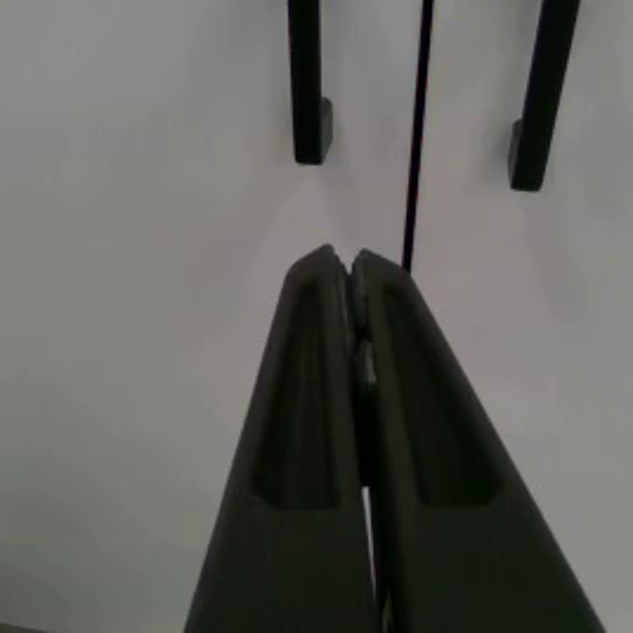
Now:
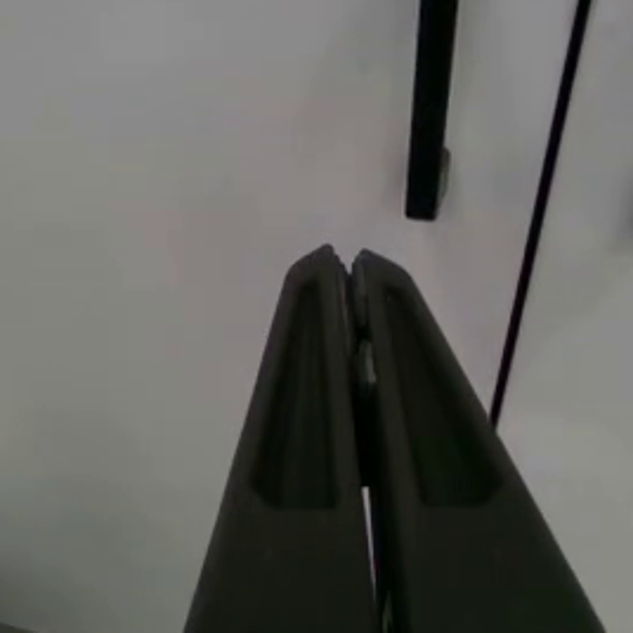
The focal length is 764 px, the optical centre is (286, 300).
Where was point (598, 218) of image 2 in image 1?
[465, 151]
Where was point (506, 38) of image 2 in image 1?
out of view
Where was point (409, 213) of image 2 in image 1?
[299, 159]
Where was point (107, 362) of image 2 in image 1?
[38, 332]
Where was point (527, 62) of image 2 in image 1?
[388, 14]
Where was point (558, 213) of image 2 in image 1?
[431, 150]
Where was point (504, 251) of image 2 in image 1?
[388, 189]
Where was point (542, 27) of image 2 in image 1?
out of view
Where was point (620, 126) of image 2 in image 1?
[473, 66]
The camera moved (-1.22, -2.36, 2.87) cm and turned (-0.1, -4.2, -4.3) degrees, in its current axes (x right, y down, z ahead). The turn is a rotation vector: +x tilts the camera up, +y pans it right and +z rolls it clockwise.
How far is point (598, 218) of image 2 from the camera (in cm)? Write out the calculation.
In image 1: (465, 151)
Lens distortion: small
Without the rotation = (465, 151) rotated by (0.1, 4.2, 4.3) degrees = (536, 163)
Parallax in x = 536 − 598 = -62 px
Pixels from centre = 536 − 286 = 250 px
Depth = (focal length × move right − pixels from centre × move ahead) / parallax = (764 × (-1.22) − 250 × 2.87) / (-62) = (-932.08 − 717.5) / (-62) = -1649.58 / (-62) = 26.6 cm
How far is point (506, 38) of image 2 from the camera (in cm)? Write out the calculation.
In image 1: out of view, so can't triangulate
Depth ≈ 23.1 cm
